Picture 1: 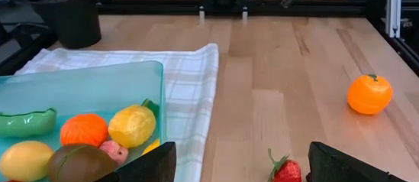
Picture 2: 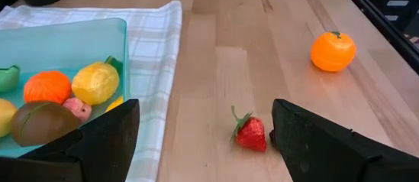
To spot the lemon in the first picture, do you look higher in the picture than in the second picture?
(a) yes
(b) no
b
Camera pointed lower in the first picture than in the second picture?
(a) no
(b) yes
a
